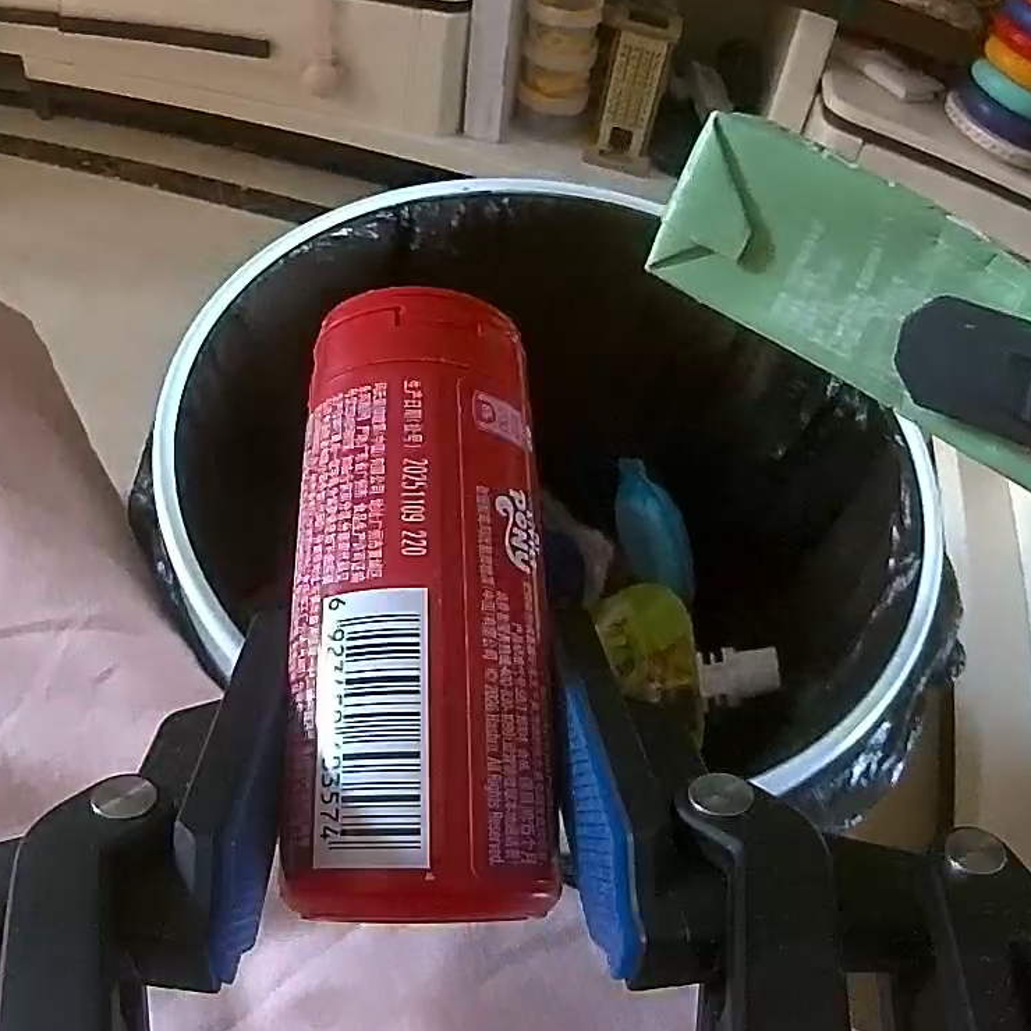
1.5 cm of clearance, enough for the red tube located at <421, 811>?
No.
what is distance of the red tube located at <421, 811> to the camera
It's about 8.2 cm away.
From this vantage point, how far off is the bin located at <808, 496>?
24.3 cm, roughly.
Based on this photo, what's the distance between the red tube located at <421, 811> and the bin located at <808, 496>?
Straight line: 20.0 cm.
